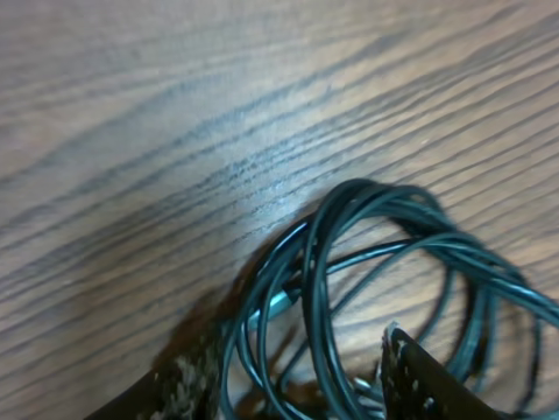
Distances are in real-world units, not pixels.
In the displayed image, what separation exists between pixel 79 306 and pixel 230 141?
8.8 cm

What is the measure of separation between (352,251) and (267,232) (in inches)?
1.56

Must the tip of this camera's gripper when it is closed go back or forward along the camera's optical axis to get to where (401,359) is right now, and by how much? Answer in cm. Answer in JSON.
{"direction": "back", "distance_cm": 1.9}

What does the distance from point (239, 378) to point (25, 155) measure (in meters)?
0.122

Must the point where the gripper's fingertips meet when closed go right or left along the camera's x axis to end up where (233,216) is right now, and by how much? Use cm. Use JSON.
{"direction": "left", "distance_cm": 2.6}

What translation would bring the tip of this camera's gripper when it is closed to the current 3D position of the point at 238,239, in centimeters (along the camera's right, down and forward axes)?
(-2.4, -2.1, 6.8)

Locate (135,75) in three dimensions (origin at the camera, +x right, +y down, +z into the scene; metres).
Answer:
(-0.059, -0.055, 0.159)

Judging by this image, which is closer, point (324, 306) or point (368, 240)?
point (324, 306)

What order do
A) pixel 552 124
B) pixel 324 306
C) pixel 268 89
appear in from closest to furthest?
1. pixel 324 306
2. pixel 268 89
3. pixel 552 124

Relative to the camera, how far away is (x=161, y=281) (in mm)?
157

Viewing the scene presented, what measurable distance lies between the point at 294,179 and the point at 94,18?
4.08 inches

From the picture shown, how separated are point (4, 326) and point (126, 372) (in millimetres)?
48

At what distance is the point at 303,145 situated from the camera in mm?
169

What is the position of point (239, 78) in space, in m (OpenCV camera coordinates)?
(-0.017, -0.057, 0.166)

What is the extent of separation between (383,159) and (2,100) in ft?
0.515

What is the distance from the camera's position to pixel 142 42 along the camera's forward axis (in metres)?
0.160

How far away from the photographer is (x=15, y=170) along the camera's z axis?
0.496ft

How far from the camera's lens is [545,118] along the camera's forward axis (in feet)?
0.622

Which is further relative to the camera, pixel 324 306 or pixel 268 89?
pixel 268 89

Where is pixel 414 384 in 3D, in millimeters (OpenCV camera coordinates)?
(25, 32, 68)

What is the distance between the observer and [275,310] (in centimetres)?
16.0

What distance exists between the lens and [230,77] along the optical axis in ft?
0.542

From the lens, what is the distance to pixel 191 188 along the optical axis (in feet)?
0.528

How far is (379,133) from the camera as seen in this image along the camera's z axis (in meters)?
0.175

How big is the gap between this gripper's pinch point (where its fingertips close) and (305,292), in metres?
0.055

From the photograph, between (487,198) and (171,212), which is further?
(487,198)

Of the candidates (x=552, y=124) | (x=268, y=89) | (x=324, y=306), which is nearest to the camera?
(x=324, y=306)
